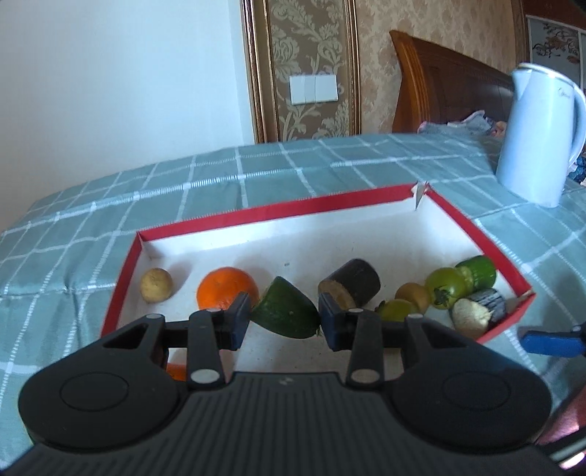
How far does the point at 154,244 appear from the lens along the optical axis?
0.26 meters

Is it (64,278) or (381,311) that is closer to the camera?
(381,311)

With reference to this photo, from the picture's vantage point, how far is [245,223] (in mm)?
268

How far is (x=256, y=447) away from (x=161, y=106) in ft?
2.73

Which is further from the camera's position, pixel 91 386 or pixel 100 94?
pixel 100 94

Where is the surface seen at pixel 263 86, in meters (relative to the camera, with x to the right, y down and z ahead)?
(-0.062, -0.411, 0.698)

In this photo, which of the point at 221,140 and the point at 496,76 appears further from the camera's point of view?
the point at 496,76

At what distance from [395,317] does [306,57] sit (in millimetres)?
813

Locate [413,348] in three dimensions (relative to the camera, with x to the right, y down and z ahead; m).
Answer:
(0.040, 0.037, 0.074)

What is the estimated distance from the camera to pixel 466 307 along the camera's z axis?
15.0cm

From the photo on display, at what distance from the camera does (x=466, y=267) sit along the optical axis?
0.18m

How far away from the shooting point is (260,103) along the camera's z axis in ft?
2.36

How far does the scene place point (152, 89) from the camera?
2.085 ft

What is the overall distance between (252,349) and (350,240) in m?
0.15

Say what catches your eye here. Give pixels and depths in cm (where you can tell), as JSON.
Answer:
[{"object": "white kettle", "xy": [538, 132]}, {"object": "red box", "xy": [256, 214], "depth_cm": 26.8}, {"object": "small pale round fruit", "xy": [156, 285], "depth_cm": 20.0}, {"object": "dark green fruit wedge", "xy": [284, 309], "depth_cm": 13.0}]

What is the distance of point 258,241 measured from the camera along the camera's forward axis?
27.2 cm

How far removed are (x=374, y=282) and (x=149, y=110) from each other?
763 mm

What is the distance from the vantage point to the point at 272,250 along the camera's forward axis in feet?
0.85
